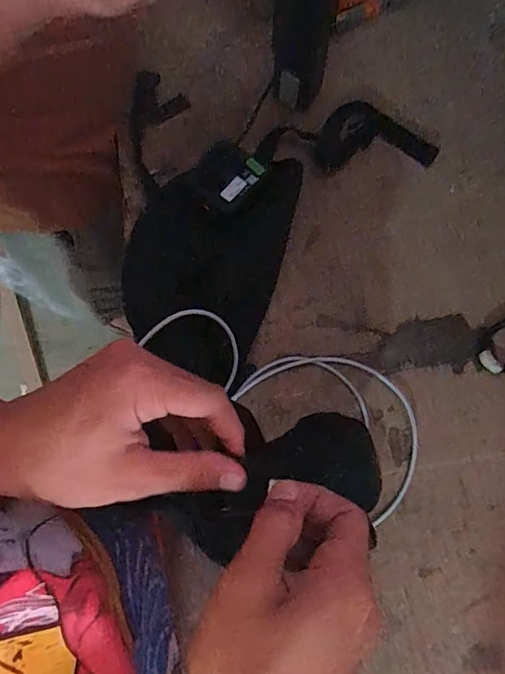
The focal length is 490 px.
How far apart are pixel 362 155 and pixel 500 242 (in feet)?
0.645

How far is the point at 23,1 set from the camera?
1.204 feet

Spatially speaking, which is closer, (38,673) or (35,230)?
(38,673)

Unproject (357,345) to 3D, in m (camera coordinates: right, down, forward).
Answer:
(0.113, 0.009, 0.526)

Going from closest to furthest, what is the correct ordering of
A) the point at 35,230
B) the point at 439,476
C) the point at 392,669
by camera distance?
1. the point at 392,669
2. the point at 439,476
3. the point at 35,230

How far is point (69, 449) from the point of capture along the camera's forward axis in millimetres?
239

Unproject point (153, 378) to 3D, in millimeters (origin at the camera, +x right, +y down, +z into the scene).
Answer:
(-52, 22, 257)

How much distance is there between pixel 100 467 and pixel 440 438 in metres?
0.372

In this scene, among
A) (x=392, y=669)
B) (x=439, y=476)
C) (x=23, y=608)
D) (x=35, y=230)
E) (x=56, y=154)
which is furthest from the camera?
(x=35, y=230)

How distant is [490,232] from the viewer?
578mm

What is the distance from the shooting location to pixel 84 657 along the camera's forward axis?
0.248 metres

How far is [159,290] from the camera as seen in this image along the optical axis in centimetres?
58.6

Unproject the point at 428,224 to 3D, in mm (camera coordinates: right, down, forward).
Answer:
(210, -134, 585)

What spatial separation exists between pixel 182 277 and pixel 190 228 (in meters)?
0.061

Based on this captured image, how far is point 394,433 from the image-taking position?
497mm

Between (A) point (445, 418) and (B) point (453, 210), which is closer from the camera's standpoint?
(A) point (445, 418)

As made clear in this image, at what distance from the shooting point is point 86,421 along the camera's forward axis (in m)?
0.241

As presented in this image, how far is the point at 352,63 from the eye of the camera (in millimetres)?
685

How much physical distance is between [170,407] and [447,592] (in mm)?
357

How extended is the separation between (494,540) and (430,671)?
13.0 centimetres

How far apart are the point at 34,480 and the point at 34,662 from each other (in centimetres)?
8.5

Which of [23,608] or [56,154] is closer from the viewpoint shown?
[23,608]

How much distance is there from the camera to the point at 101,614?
25.0 cm
